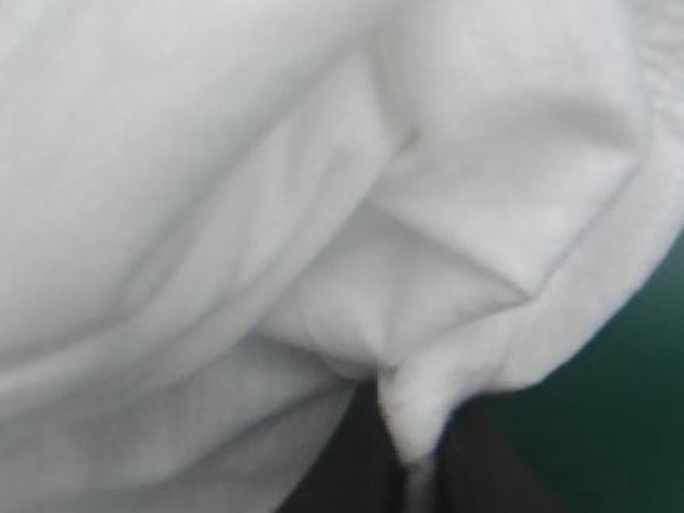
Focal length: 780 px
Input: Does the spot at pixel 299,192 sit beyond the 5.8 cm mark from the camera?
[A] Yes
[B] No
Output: [A] Yes
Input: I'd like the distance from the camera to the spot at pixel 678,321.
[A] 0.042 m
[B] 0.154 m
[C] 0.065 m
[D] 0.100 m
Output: [D] 0.100 m
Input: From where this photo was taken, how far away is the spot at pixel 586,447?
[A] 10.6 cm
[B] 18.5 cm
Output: [A] 10.6 cm
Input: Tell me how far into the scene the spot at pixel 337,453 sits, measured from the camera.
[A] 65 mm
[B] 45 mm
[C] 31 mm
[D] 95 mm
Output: [D] 95 mm
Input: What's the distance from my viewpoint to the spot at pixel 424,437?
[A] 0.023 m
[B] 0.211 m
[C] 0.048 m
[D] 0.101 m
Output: [D] 0.101 m
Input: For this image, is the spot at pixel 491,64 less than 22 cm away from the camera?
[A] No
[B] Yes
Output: [B] Yes
